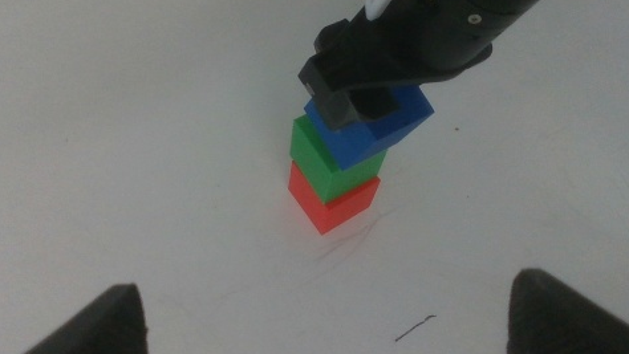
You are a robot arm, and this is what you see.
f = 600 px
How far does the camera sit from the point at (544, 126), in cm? roughly 55.9 cm
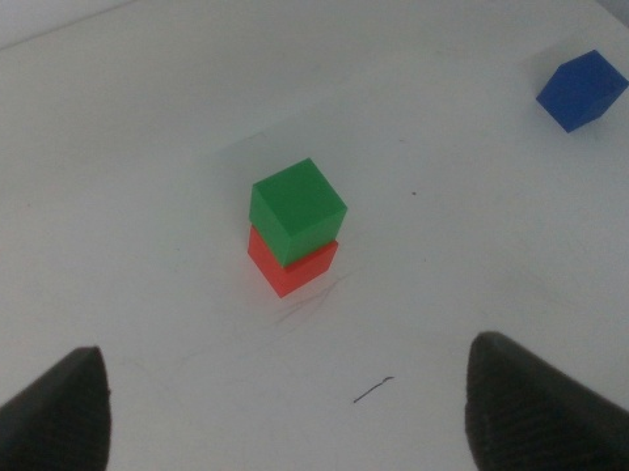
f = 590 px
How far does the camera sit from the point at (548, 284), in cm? roughly 52.8 cm
